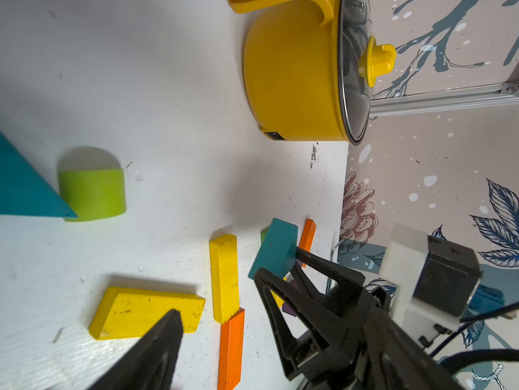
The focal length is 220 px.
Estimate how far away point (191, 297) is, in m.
0.214
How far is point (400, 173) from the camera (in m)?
0.695
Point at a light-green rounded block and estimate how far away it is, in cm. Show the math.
Location: (93, 191)
Edges: (90, 170), (93, 220)
Size in the image = √((93 − 90)² + (220 − 170)²) = 50 px
Real size ≈ 2.9 cm
Distance = focal length × real size / size in the image = 220 × 2.9 / 50 = 12.8 cm
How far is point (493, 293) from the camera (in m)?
0.124
